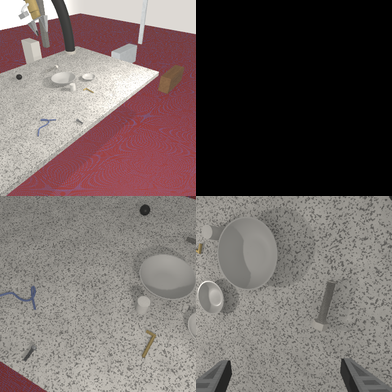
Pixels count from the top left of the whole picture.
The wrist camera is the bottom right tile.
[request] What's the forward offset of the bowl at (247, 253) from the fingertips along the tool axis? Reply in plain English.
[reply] The remaining forward travel before the fingers are even with the bowl at (247, 253) is 29.6 cm.
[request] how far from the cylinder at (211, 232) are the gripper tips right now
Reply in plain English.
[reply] The straight-line distance between the gripper tips and the cylinder at (211, 232) is 34.4 cm.
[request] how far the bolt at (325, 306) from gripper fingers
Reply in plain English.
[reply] Measured from the fingertips, the bolt at (325, 306) is 22.0 cm away.
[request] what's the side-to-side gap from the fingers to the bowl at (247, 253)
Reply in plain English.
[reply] The arm's lateral step to align the jaws with the bowl at (247, 253) is 8.0 cm to the left.
